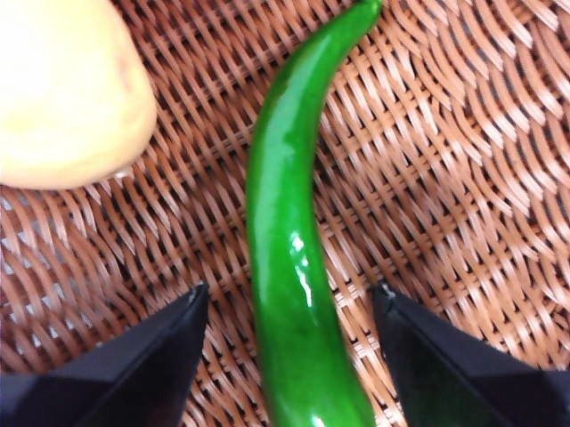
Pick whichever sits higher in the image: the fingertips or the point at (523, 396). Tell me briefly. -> The fingertips are higher in the image.
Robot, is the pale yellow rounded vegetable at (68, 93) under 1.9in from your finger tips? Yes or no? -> No
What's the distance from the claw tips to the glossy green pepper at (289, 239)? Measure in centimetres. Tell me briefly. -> The distance from the fingertips to the glossy green pepper at (289, 239) is 2.0cm.
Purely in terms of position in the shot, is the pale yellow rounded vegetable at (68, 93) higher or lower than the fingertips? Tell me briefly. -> In the shot, the pale yellow rounded vegetable at (68, 93) appears higher than the fingertips.
